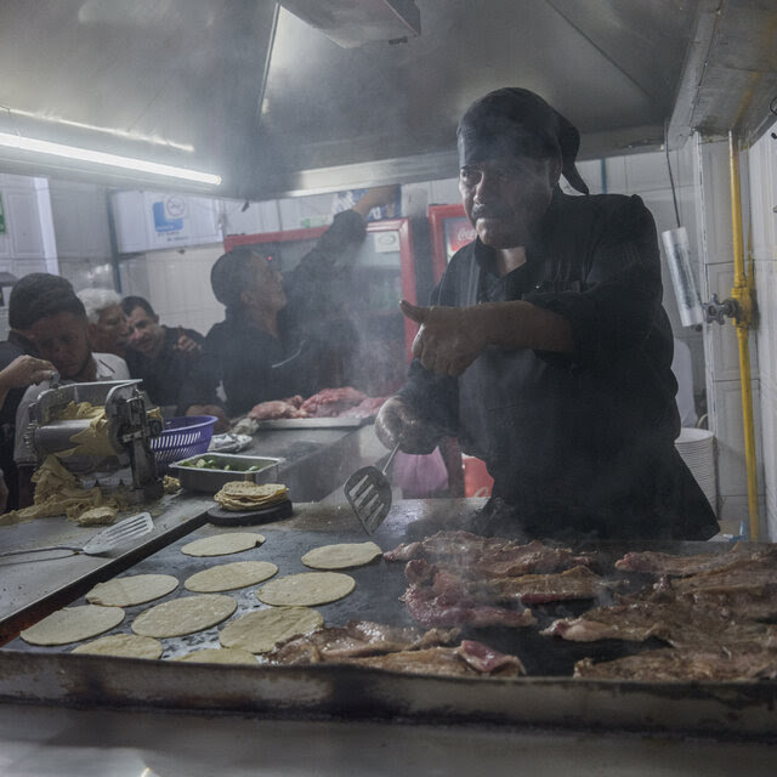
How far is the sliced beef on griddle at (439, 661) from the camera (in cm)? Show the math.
Endpoints: (353, 662), (522, 662)
True size ≈ 34.7 cm
Size in the image = 522 - 353 = 169 px
Focal length ≈ 710 px
Distance = focal length × true size / size in the image = 710 × 34.7 / 169 = 145.8 cm
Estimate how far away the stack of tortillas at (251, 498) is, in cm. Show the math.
Endpoints: (214, 496), (287, 496)
True size ≈ 27.5 cm
Size in the image = 287 - 214 = 73 px
Distance = focal length × true size / size in the image = 710 × 27.5 / 73 = 267.5 cm
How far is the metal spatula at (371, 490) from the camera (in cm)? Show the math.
Endpoints: (396, 446), (368, 534)
True size ≈ 29.4 cm
Size in the image = √((396 - 368)² + (534 - 446)²) = 92 px
Distance = focal length × true size / size in the image = 710 × 29.4 / 92 = 226.9 cm
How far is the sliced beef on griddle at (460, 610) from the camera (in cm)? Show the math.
Endpoints: (401, 596), (534, 624)
True size ≈ 32.3 cm
Size in the image = √((534 - 401)² + (624 - 596)²) = 136 px
Distance = focal length × true size / size in the image = 710 × 32.3 / 136 = 168.6 cm
